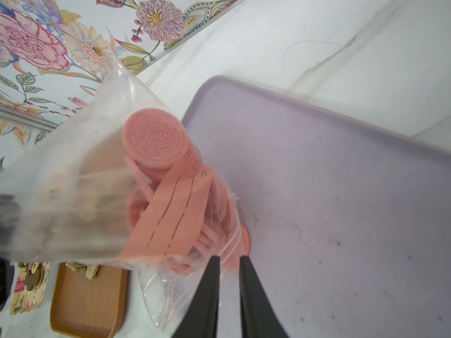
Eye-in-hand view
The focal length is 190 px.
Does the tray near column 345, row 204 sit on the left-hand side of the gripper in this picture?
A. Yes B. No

B

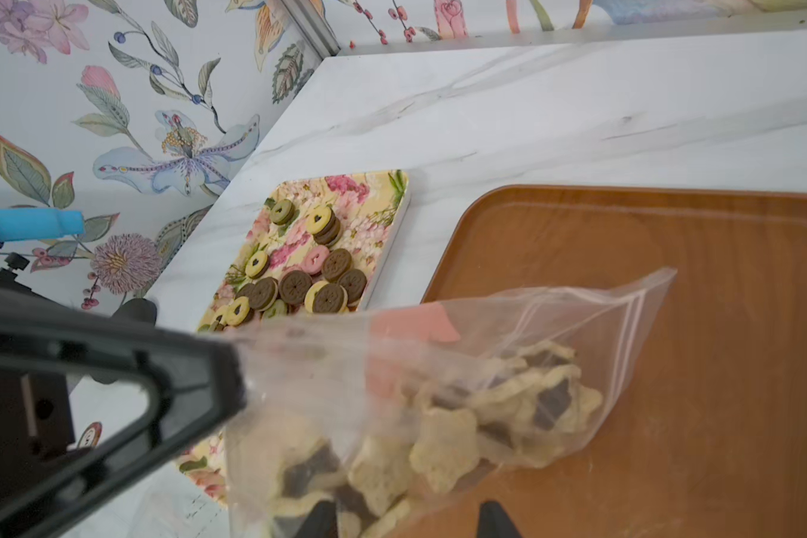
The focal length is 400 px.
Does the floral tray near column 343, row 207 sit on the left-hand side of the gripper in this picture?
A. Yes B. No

A

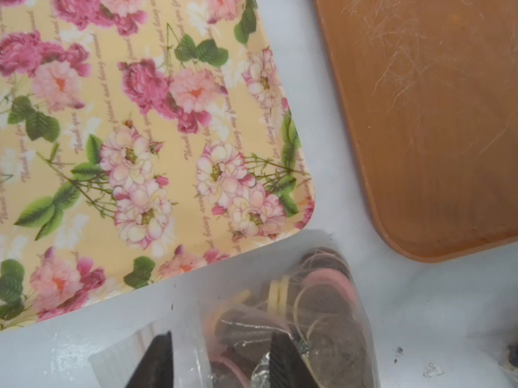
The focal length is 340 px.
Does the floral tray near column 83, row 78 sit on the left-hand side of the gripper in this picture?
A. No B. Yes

B

